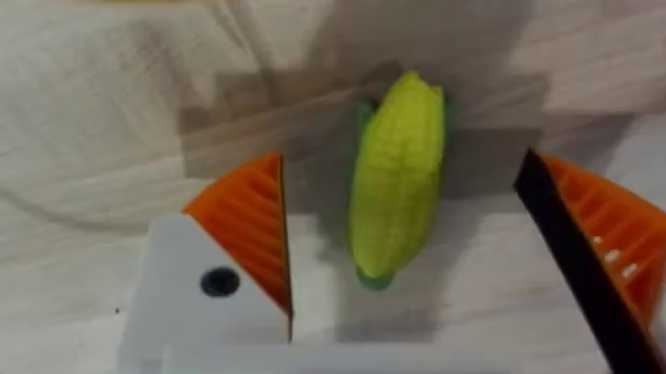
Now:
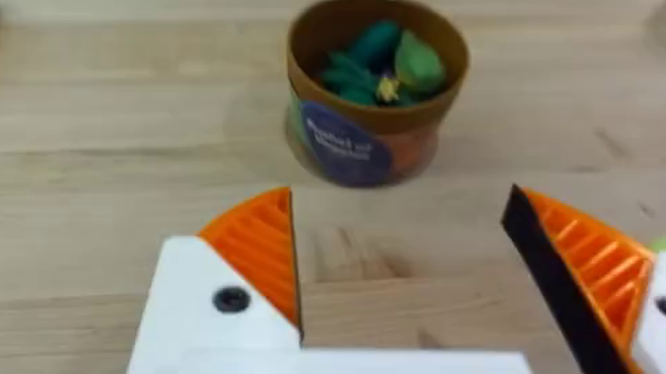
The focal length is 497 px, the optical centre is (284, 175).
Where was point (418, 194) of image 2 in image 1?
[474, 297]
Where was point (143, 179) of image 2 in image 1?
[45, 319]
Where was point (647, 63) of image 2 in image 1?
out of view
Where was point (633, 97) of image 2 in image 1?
out of view
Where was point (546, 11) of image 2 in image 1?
out of view
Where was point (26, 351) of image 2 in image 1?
out of view
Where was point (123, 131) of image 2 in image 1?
out of view
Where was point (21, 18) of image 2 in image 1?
out of view
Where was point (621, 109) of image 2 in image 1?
out of view
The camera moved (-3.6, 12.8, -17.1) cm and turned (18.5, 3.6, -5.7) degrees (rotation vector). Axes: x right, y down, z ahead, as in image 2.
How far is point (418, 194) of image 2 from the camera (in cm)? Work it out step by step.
Same point in image 1: (474, 297)
Lens distortion: small
With the camera's turn undone = (474, 297) rotated by (-18.5, -3.6, 5.7) degrees = (442, 504)
Parallax in y = 504 - 194 = 310 px
Pixels from centre = 504 - 175 = 329 px
Depth = (focal length * move down - pixels from centre * move ahead) / parallax = (497 * 12.8 - 329 * (-17.1)) / 310 = (6361.6 - (-5625.9)) / 310 = 11987.5 / 310 = 38.7 cm
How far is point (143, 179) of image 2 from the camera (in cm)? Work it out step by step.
Same point in image 1: (45, 319)
Lens distortion: small
With the camera's turn undone = (45, 319) rotated by (-18.5, -3.6, 5.7) degrees = (-63, 495)
Parallax in y = 495 - 179 = 316 px
Pixels from centre = 495 - 175 = 320 px
Depth = (focal length * move down - pixels from centre * move ahead) / parallax = (497 * 12.8 - 320 * (-17.1)) / 316 = (6361.6 - (-5472)) / 316 = 11833.6 / 316 = 37.4 cm
